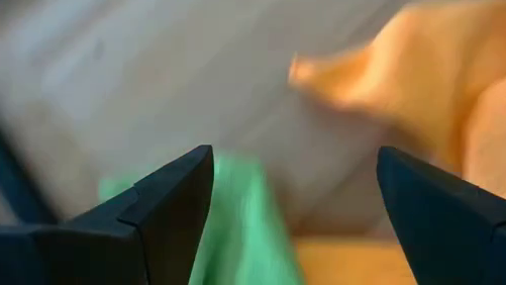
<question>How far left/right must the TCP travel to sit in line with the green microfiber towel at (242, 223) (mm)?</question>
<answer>Left by 28 mm.</answer>
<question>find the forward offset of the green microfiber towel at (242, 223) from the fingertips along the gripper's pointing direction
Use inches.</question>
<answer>2.9 in.</answer>
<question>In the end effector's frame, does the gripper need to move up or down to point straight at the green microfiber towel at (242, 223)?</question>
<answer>Down.</answer>
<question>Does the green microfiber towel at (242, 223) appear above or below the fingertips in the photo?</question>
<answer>Below.</answer>
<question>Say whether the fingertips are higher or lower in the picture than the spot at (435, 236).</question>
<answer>Higher.</answer>
